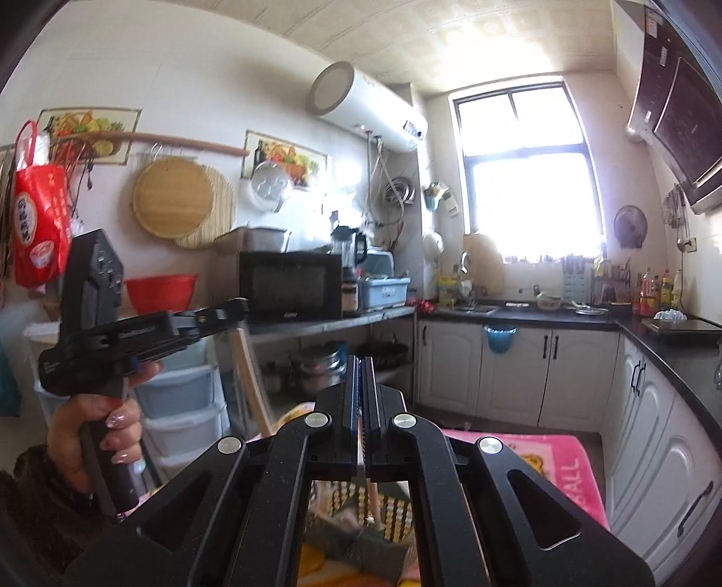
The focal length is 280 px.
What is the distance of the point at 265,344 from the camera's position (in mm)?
1324

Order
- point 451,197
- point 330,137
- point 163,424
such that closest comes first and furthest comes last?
1. point 163,424
2. point 330,137
3. point 451,197

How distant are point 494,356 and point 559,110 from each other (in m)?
2.10

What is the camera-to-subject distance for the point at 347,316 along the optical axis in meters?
1.29

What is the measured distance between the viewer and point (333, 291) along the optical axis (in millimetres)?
1036

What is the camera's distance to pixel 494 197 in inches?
76.33

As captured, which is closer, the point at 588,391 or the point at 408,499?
the point at 408,499

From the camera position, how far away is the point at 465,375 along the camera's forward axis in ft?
4.98

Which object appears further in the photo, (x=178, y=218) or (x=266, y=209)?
(x=266, y=209)

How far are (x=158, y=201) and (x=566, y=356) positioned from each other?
6.687 ft

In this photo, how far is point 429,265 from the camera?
2.04 meters

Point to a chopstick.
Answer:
(373,495)

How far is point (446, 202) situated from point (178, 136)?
6.353 ft

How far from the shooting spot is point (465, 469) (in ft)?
0.21

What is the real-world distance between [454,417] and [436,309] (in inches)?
27.76

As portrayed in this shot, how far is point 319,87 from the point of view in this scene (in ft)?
4.47

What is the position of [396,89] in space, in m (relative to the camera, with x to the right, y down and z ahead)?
(0.339, -1.848, 1.943)

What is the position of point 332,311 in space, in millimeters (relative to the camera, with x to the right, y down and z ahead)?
(-95, 53, 1036)
